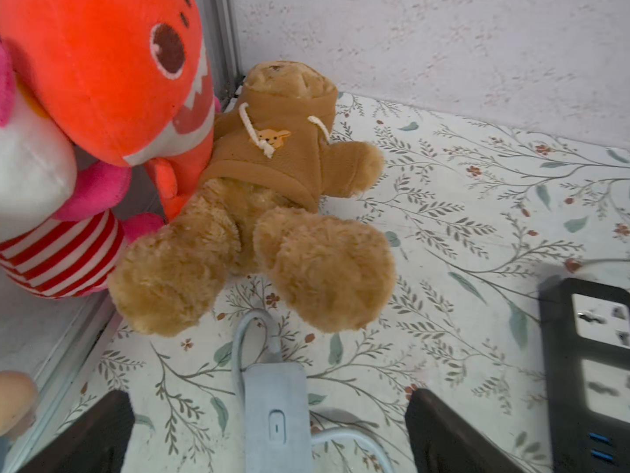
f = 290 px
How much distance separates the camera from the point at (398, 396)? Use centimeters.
24.6 cm
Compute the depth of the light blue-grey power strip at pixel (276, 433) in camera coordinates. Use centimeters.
18.8 cm
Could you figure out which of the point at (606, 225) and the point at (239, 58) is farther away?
The point at (239, 58)
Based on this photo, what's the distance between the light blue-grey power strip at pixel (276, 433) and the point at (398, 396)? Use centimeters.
10.7 cm
